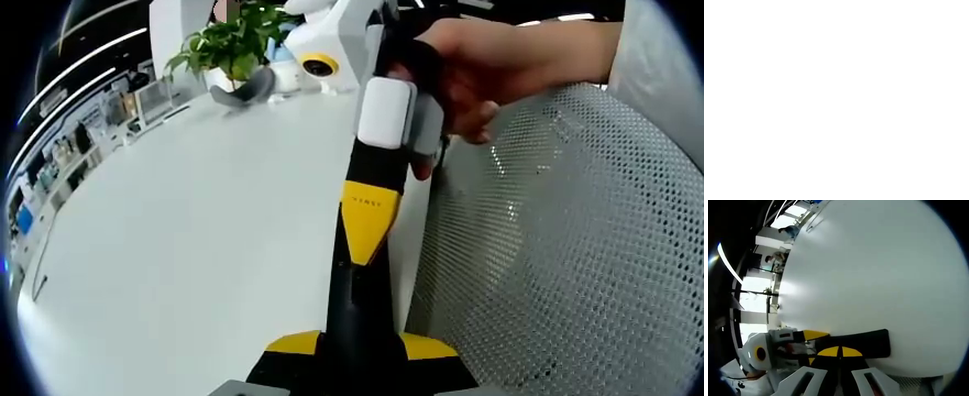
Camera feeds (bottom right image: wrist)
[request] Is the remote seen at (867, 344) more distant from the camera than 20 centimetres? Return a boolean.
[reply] false
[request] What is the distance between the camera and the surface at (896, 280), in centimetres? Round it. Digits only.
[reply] 10
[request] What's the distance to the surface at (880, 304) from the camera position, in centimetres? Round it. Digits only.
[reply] 11
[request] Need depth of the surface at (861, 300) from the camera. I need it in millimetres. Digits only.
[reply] 135
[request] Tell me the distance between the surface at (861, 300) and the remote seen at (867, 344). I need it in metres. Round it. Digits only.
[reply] 0.07
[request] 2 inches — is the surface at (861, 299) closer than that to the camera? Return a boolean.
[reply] false
